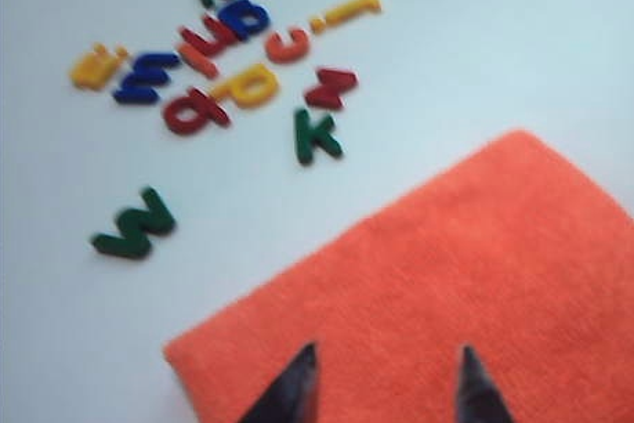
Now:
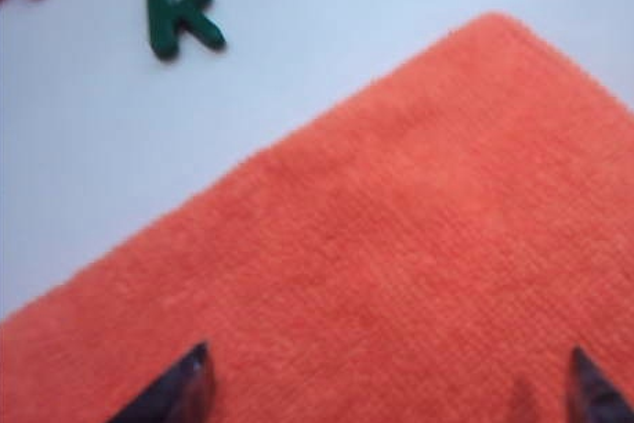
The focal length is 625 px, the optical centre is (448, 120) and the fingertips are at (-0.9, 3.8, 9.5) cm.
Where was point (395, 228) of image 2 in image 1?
[447, 263]
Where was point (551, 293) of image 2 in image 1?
[544, 300]
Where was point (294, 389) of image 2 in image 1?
[383, 359]
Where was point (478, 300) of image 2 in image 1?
[498, 305]
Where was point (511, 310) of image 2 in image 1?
[519, 310]
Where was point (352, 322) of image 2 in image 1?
[420, 320]
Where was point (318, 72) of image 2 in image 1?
[401, 171]
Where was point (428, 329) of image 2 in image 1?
[466, 322]
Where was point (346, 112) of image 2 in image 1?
[418, 193]
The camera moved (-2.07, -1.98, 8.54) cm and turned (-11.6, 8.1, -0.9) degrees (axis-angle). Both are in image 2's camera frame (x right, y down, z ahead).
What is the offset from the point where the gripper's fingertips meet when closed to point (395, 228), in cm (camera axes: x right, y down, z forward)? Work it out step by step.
Same point in image 1: (447, 263)
Lens distortion: small
With the camera's turn undone = (447, 263) rotated by (11.6, -8.1, 0.9) degrees = (358, 134)
Parallax in y = 134 - 228 = -94 px
Pixels from centre = 134 - 120 = 14 px
Depth = (focal length · move down - pixels from centre · move ahead) / parallax = (625 · (-1.98) - 14 · 8.54) / (-94) = (-1237.5 - 119.56) / (-94) = -1357.06 / (-94) = 14.4 cm
Right of the camera = (x - centre x) · depth / focal length = (395 - 448) · 14.4 / 625 = -1.2 cm
Down from the camera = (y - centre y) · depth / focal length = (228 - 120) · 14.4 / 625 = 2.5 cm
Offset = (right, down, depth) - fingertips = (-1.2, 2.5, 14.4) - (-0.9, 3.8, 9.5) = (-0.3, -1.3, 4.9) cm
Would closing now pinch that exact spot? no
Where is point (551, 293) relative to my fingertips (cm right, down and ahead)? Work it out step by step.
Same point in image 1: (544, 300)
Lens distortion: small
With the camera's turn undone = (544, 300) rotated by (11.6, -8.1, 0.9) degrees = (451, 168)
Parallax in y = 168 - 293 = -125 px
Pixels from centre = 168 - 120 = 48 px
Depth = (focal length · move down - pixels from centre · move ahead) / parallax = (625 · (-1.98) - 48 · 8.54) / (-125) = (-1237.5 - 409.92) / (-125) = -1647.42 / (-125) = 13.2 cm
Right of the camera = (x - centre x) · depth / focal length = (551 - 448) · 13.2 / 625 = 2.2 cm
Down from the camera = (y - centre y) · depth / focal length = (293 - 120) · 13.2 / 625 = 3.7 cm
Offset = (right, down, depth) - fingertips = (2.2, 3.7, 13.2) - (-0.9, 3.8, 9.5) = (3.1, -0.1, 3.7) cm
Would closing now pinch that exact spot? no
